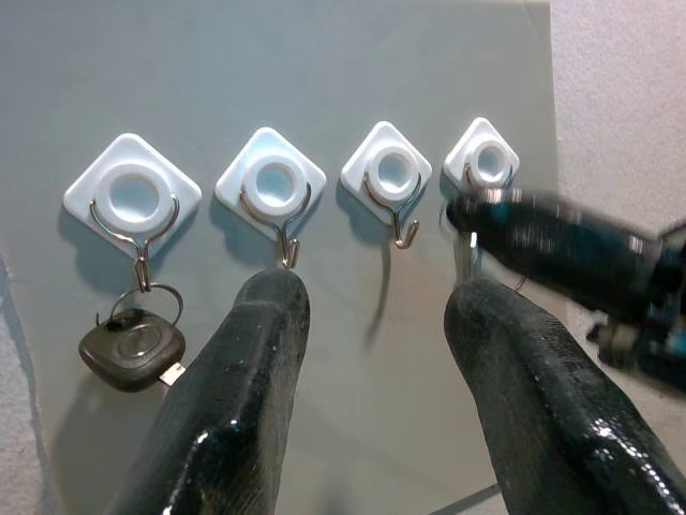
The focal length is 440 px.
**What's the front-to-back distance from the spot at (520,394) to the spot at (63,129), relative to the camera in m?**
0.097m

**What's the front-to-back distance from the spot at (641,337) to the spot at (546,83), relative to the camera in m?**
0.132m

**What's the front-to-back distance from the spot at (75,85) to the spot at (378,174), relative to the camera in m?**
0.051m

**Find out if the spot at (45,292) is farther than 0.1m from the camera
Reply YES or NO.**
YES

